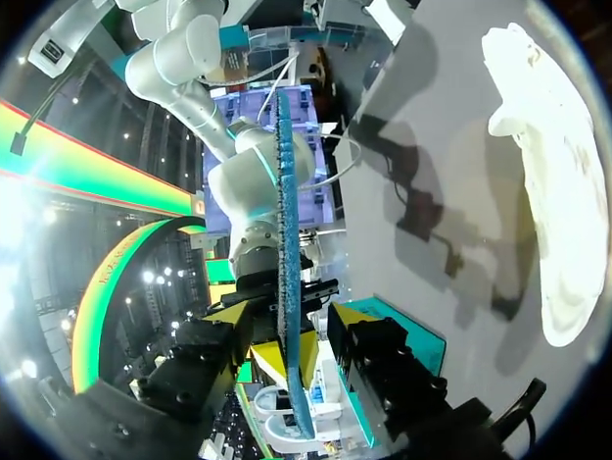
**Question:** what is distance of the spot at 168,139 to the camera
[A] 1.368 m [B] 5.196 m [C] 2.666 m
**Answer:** B

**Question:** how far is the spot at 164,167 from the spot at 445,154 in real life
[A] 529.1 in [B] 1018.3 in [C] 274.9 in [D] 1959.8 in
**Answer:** C

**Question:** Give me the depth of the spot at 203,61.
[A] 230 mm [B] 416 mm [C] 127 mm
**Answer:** A

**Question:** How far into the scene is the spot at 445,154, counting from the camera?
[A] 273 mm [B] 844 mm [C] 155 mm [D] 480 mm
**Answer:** A

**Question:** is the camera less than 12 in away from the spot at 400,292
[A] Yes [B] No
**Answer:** B

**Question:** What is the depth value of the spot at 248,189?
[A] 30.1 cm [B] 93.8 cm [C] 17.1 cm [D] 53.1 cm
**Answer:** A

